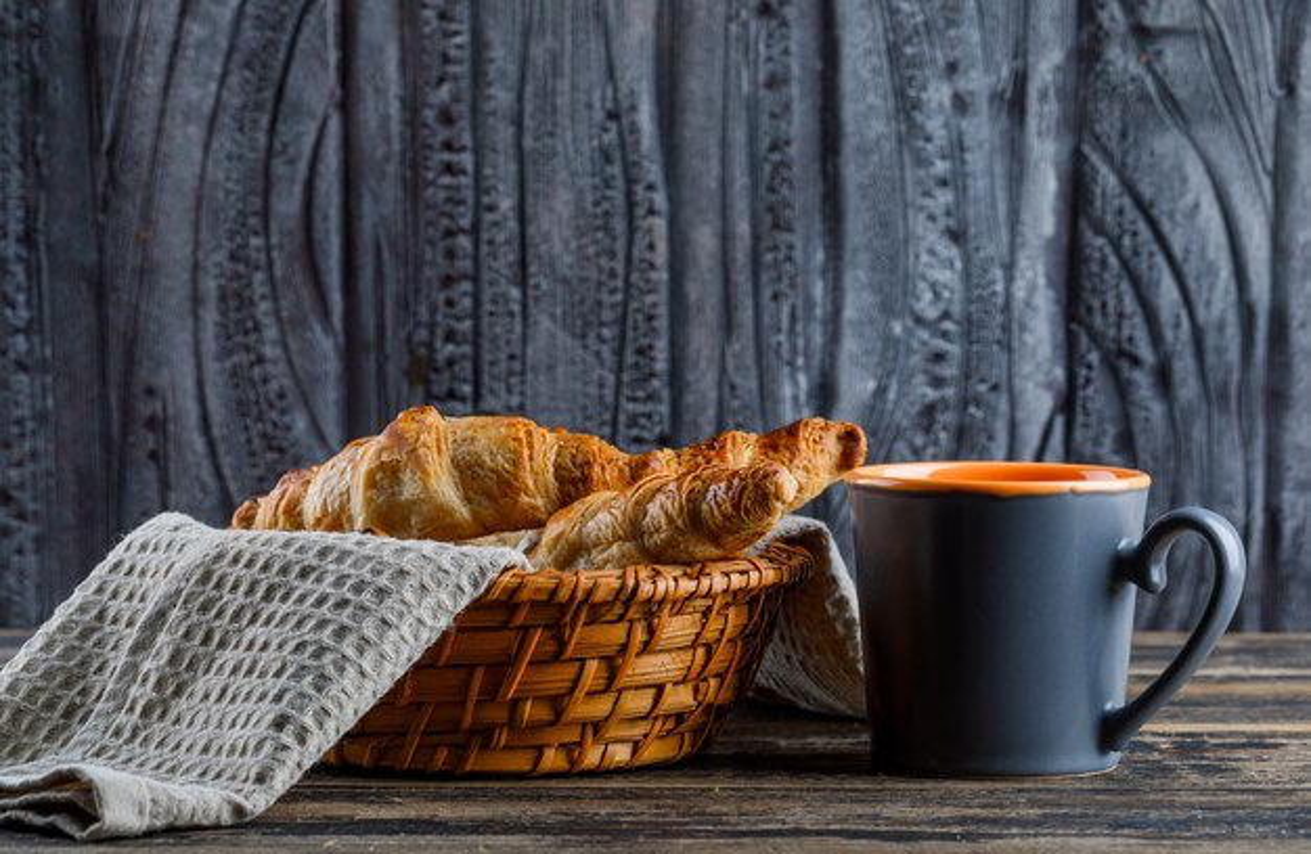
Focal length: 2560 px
> What's the physical length of the mug handle? Answer in millimetres. Return JSON.
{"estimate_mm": 77}
> Looking at the picture, what's the actual width of the mug handle? Answer in millimetres. Return JSON.
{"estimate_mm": 37}
> Width across the dark gray mug at (1016, 610), please. Answer in millimetres. Return JSON.
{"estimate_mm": 99}
> how long is the thing, the orange mug interior
Answer in millimetres. Return JSON.
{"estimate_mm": 99}
> Checking: how far is the mug handle at (1154, 580) from the orange mug interior at (997, 478)? Answer in millimetres. Return JSON.
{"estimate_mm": 92}
